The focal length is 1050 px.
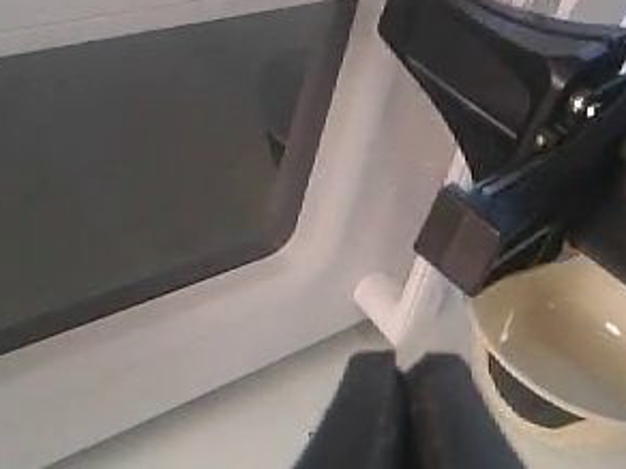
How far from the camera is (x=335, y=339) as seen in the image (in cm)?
51.3

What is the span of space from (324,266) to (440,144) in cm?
7.1

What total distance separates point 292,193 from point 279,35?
89 millimetres

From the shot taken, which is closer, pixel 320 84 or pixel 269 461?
pixel 320 84

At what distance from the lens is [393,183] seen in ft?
1.422

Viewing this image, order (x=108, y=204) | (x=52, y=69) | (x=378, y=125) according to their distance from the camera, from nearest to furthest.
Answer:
(x=52, y=69), (x=108, y=204), (x=378, y=125)

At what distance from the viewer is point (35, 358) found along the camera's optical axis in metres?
0.369

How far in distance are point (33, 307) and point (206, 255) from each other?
74mm

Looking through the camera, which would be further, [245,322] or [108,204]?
[245,322]

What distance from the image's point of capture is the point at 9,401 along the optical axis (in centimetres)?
37.0

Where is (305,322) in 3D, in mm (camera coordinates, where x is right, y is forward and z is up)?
(-3, 466, -38)

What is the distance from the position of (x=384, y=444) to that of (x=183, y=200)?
0.914 feet

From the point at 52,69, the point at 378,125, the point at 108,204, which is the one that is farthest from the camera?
the point at 378,125

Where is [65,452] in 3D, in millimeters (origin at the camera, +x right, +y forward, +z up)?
(-91, 408, -80)

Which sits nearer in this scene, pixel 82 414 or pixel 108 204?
pixel 108 204

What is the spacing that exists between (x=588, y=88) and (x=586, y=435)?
0.197 metres

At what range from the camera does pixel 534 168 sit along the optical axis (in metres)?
0.283

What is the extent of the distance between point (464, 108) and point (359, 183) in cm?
10.5

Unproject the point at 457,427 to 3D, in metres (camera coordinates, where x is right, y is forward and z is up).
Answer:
(0.013, 0.097, -0.018)

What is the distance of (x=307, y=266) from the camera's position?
1.459ft

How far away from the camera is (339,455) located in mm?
93

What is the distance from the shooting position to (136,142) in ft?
1.086

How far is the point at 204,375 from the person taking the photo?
439 mm
